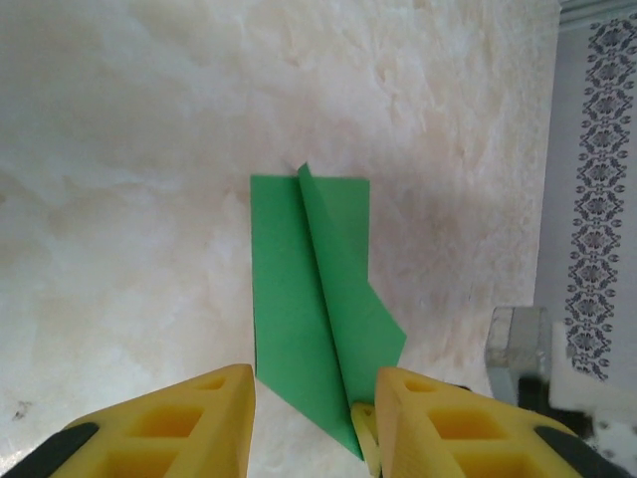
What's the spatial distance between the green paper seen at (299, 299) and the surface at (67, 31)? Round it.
approx. 15 centimetres

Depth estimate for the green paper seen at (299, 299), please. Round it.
approx. 21 centimetres

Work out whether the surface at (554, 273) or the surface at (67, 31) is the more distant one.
the surface at (554, 273)

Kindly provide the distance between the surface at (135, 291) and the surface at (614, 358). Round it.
approx. 77 centimetres

